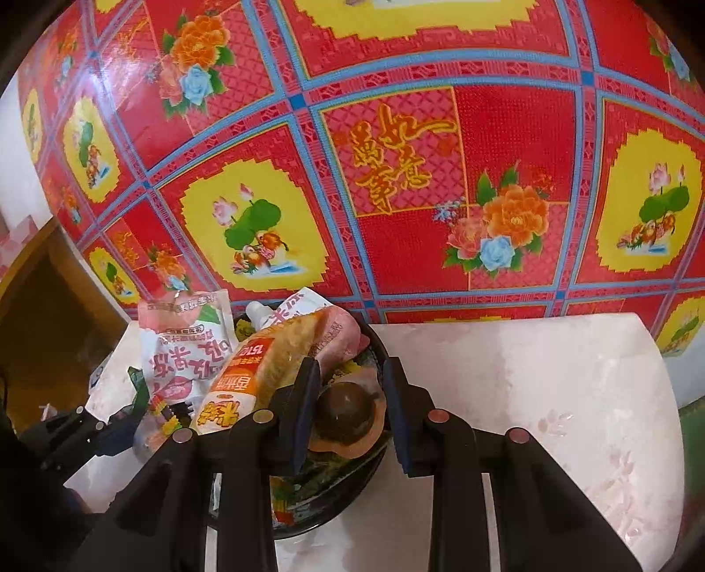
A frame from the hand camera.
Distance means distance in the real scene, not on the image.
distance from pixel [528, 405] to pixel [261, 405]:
135mm.
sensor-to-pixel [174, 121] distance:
118mm.
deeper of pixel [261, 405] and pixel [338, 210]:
Pixel [338, 210].
